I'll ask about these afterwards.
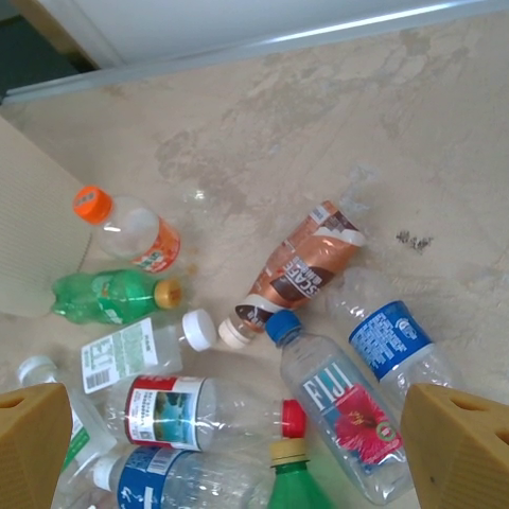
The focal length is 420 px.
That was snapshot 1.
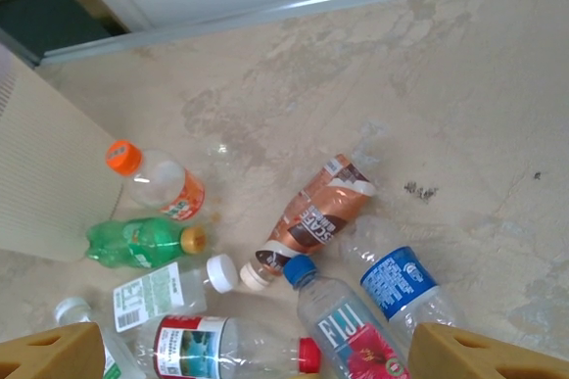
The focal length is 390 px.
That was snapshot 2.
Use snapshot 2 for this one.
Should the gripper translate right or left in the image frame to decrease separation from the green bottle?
Left
